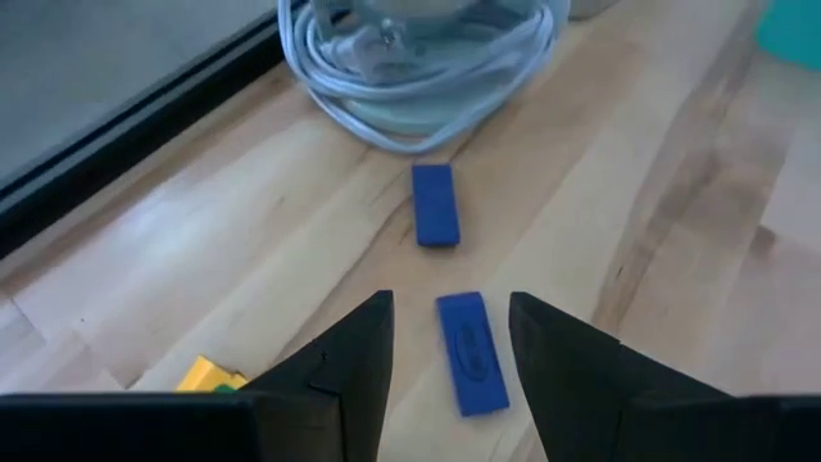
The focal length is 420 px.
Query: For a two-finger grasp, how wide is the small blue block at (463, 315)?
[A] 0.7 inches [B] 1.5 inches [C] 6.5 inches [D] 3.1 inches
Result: A
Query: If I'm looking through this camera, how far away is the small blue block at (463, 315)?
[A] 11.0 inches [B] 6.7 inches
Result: B
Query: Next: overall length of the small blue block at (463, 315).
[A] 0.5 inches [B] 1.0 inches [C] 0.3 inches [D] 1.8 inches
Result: D
